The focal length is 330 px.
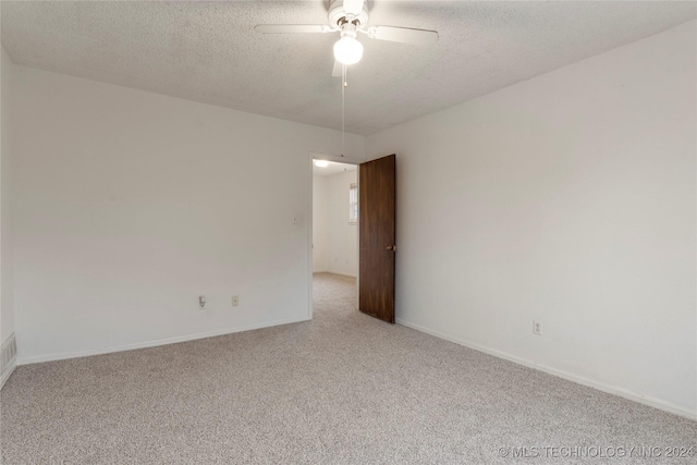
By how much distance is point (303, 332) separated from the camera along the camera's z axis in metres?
3.74

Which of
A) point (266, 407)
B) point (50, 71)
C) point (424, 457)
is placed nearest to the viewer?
point (424, 457)

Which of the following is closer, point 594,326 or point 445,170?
point 594,326

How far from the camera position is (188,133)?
3471 mm

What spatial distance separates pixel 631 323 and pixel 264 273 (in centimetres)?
339

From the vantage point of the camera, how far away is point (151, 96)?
10.7 feet

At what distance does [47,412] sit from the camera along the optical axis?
208cm

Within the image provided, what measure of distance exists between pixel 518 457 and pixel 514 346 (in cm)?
144

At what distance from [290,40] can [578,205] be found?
2462mm

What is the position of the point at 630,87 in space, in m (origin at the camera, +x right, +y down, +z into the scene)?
(1.95, -1.00, 2.31)

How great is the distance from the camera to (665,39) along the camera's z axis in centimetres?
217

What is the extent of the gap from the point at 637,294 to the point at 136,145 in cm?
432

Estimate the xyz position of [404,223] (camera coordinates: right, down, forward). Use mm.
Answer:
(697, -108, 4145)

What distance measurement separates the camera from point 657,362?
221 cm

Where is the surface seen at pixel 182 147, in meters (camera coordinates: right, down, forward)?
(-1.71, -0.88, 3.44)

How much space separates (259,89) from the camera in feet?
10.4

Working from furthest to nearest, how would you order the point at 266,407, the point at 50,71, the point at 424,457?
1. the point at 50,71
2. the point at 266,407
3. the point at 424,457

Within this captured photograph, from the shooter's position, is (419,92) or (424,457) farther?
(419,92)

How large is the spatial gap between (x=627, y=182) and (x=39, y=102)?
4649 mm

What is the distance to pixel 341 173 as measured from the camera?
835 cm

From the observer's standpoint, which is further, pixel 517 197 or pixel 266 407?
pixel 517 197

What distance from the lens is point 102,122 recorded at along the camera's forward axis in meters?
3.06

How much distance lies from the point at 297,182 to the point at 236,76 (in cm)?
152
